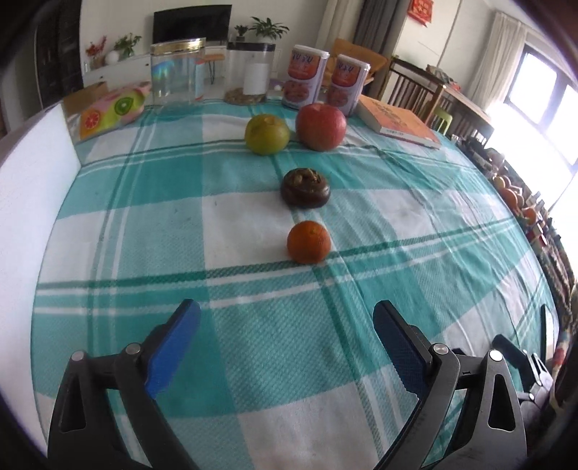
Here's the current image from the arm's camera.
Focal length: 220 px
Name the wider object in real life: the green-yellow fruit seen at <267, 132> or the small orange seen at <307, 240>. The green-yellow fruit.
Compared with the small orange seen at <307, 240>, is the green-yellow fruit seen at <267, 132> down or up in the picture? Up.
